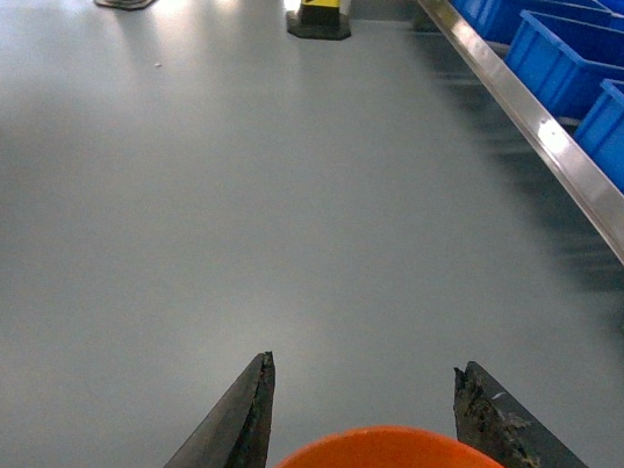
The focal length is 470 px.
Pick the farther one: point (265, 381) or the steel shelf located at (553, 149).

The steel shelf located at (553, 149).

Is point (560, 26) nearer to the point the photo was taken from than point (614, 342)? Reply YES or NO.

NO.

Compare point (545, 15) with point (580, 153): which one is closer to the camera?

Point (580, 153).

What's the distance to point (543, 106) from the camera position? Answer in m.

1.37m.

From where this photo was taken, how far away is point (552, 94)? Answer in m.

1.38m.

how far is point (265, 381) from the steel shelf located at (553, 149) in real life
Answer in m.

1.44m.

